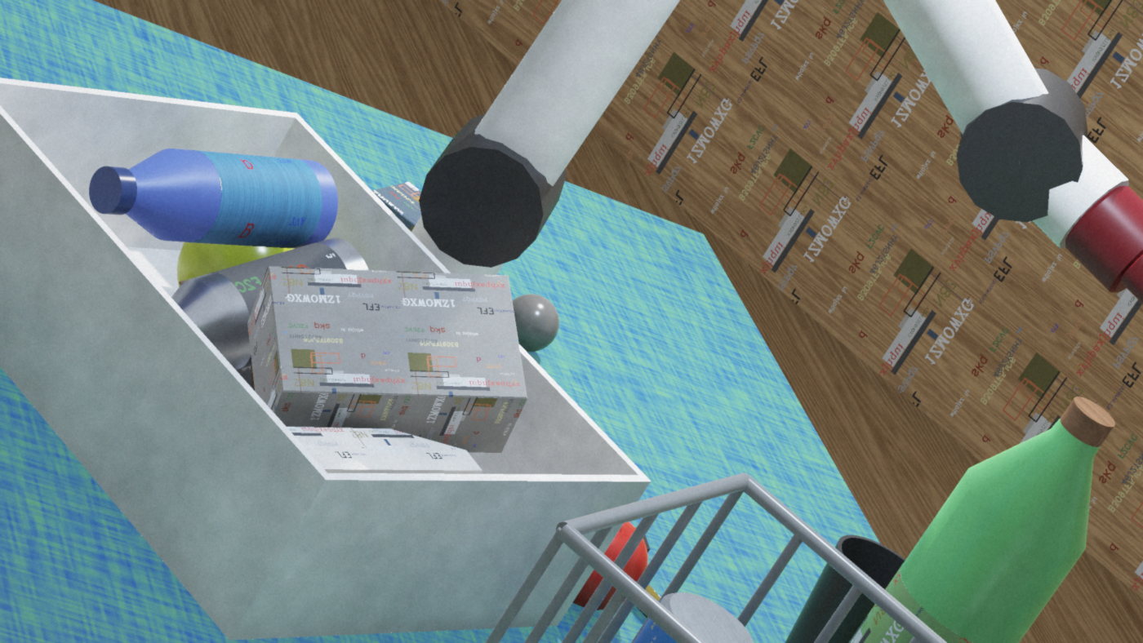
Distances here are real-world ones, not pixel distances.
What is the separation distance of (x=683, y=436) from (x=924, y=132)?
3.08 metres

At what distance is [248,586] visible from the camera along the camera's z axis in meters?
2.08

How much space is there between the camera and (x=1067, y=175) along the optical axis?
2432 millimetres

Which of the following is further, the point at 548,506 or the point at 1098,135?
the point at 1098,135

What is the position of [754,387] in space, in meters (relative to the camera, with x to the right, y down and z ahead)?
(0.144, 0.052, 2.845)

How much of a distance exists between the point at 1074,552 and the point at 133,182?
626 mm

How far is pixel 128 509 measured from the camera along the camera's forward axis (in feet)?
7.05

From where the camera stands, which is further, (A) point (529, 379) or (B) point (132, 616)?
(A) point (529, 379)

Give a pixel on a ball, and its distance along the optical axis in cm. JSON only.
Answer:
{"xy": [535, 321], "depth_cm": 263.9}

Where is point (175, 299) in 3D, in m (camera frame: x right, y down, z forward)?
(-0.250, -0.014, 2.282)

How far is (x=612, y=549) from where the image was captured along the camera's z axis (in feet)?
7.65

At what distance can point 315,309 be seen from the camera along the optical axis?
220.2 cm

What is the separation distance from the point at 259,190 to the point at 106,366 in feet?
0.65

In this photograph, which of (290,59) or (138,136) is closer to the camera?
(138,136)

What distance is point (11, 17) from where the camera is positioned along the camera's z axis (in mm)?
2689

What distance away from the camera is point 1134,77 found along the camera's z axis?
217.08 inches

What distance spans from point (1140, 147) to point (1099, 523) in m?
0.59

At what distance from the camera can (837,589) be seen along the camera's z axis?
7.769ft
